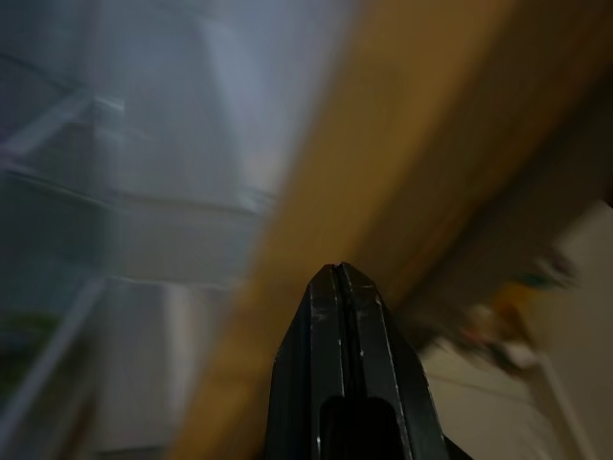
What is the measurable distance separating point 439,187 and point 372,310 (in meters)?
0.037

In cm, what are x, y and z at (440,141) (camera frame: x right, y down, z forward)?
(3.1, -2.1, 9.0)

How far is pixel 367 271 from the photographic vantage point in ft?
0.369

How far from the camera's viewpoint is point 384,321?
0.260ft

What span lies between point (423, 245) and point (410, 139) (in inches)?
1.19

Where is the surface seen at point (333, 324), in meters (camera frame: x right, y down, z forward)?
(0.005, 0.019, 0.079)

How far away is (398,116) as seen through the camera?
0.295 feet

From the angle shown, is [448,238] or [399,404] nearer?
[399,404]

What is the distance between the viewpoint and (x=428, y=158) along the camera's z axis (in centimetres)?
9.2

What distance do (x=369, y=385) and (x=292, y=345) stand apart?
1.8 cm

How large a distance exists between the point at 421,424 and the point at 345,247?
5.3 centimetres

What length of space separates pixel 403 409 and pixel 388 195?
52mm

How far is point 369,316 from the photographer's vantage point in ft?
0.259

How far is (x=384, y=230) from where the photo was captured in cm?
10.4

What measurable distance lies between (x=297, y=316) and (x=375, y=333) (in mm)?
18

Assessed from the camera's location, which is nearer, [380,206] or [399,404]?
[399,404]

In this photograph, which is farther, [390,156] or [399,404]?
[390,156]

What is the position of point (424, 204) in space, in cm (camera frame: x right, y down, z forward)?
(3.0, -0.7, 9.9)

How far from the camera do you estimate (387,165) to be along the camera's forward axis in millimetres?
96

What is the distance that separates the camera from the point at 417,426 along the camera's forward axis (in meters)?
0.064

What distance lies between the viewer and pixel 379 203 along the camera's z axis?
0.101 meters
